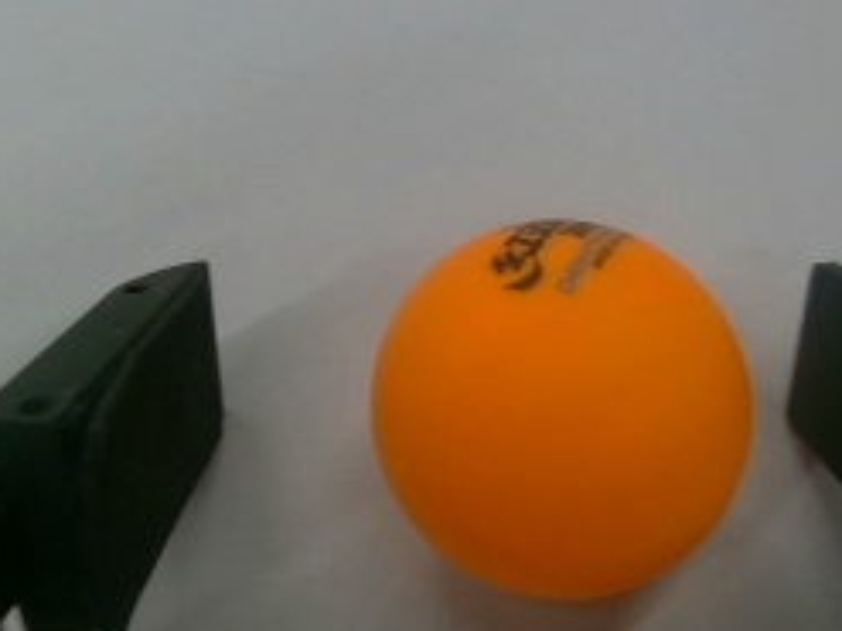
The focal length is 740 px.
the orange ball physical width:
3.8 centimeters.
